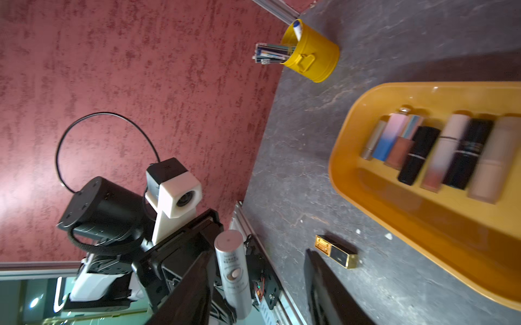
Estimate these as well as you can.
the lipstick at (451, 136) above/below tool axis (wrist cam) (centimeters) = up: 1.2
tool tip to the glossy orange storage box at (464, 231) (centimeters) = 26.3
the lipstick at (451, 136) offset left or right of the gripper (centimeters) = right: 23.3
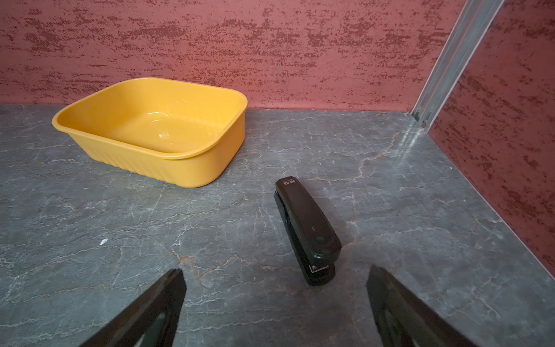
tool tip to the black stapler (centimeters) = 7.6
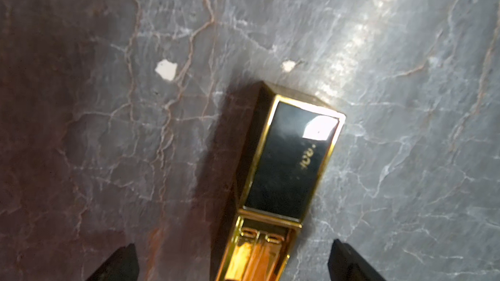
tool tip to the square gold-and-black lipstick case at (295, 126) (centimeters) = 5.6
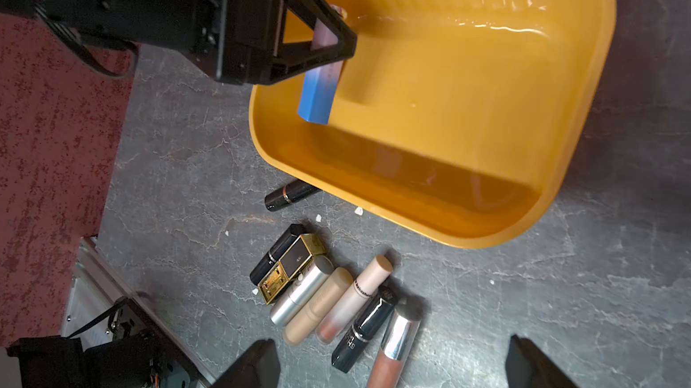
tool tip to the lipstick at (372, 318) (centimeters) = 15.7
